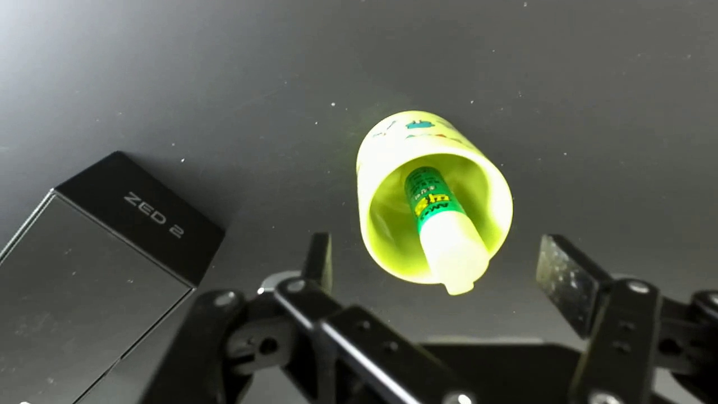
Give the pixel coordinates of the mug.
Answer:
(392,146)

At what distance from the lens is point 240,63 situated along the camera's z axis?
28.4 cm

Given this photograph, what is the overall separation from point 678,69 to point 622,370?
12.29 inches

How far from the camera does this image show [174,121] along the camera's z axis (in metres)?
0.298

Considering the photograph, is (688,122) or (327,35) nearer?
(327,35)

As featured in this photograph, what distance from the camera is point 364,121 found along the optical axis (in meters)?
0.304

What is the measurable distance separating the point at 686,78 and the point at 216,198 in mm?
363

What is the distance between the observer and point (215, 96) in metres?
0.292

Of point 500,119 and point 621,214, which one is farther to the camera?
point 621,214

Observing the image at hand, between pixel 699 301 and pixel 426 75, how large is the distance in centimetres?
22.0

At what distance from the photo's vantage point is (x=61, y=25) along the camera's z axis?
27.0 centimetres

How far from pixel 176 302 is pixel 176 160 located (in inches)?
4.22

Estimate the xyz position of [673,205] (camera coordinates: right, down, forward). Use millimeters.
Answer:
(261, 1, 345)

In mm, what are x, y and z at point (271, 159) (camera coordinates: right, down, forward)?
(-69, -34, 313)

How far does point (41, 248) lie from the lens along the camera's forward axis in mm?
250

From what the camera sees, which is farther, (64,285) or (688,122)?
(688,122)

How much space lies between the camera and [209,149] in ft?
1.011

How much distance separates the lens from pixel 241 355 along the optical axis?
0.111m
